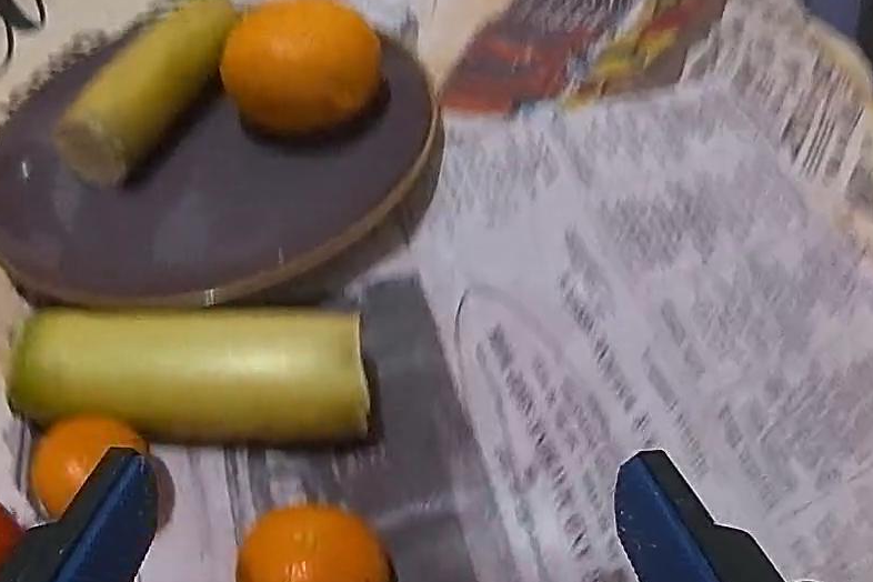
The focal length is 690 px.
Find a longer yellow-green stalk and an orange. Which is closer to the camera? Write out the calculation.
Longer yellow-green stalk: pixel (192, 372), depth ≈ 18.1 cm
Orange: pixel (301, 61), depth ≈ 24.9 cm
Comparison: 18.1 < 24.9
Closer to the camera: longer yellow-green stalk
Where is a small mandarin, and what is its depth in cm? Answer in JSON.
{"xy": [312, 578], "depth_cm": 14.6}
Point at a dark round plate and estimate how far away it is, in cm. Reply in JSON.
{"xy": [226, 228], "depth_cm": 24.8}
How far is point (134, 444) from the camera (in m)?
0.172
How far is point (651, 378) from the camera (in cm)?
19.9
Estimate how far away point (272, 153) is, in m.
0.270
